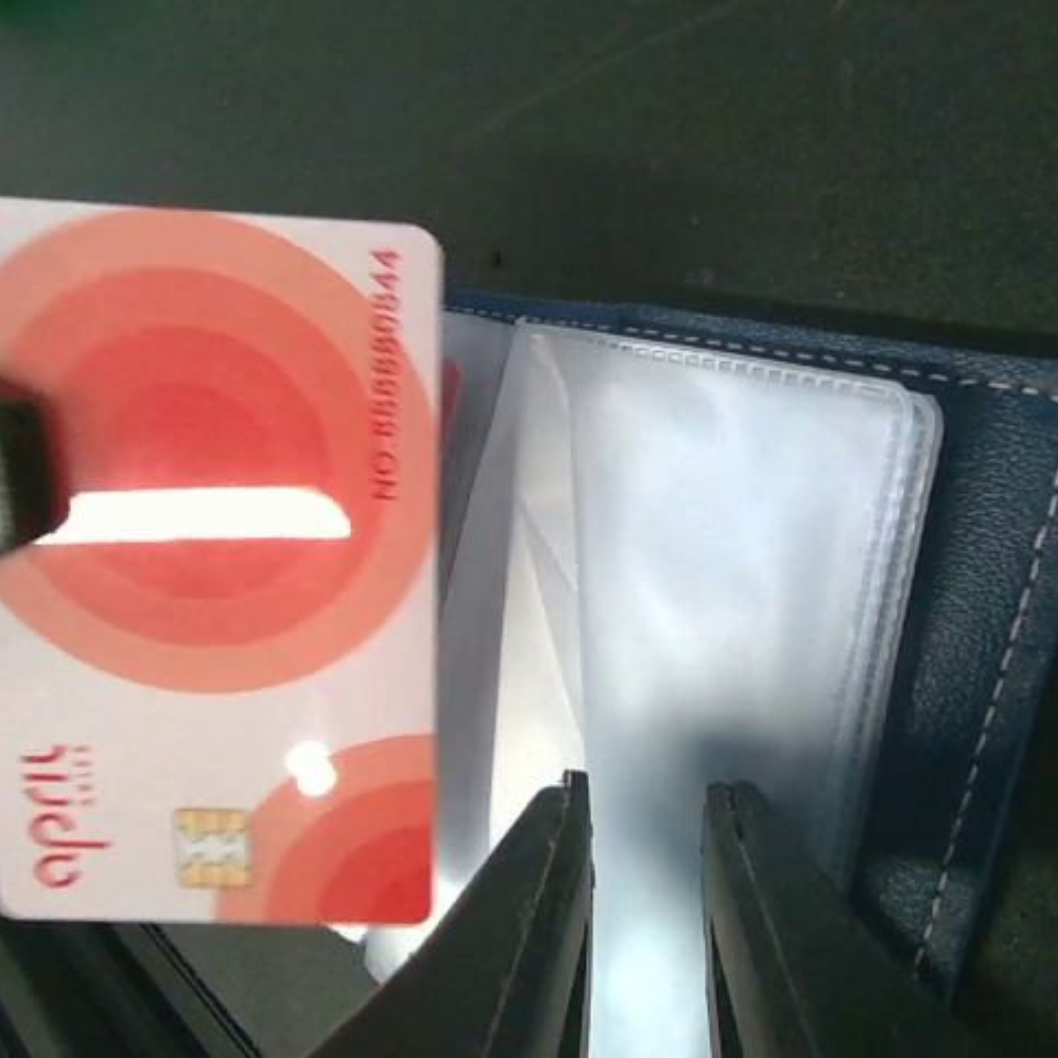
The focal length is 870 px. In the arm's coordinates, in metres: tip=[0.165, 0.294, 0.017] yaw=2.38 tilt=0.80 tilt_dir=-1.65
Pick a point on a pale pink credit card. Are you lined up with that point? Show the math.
Pale pink credit card: at (199, 666)
Where the gripper would land if it went straight down: (681, 821)
Error right in the picture: about -0.043 m
Error up in the picture: about 0.018 m
Picture right, in the arm's axes = (cos(yaw), sin(yaw)) = (cos(2.38), sin(2.38)) = (-0.724, 0.690)
Picture up, in the arm's axes = (-sin(yaw), cos(yaw)) = (-0.690, -0.724)
Move = error right * picture right + error up * picture up = -0.043 * (-0.724, 0.690) + 0.018 * (-0.690, -0.724) = (0.019, -0.043) m
Goal = tip + move = (0.165, 0.294) + (0.019, -0.043) = (0.184, 0.251) m
Length of the move = sqrt(0.019^2 + (-0.043)^2) = 0.047 m
Lined up (within 0.02 m)? 0.047 >= 0.02, so no
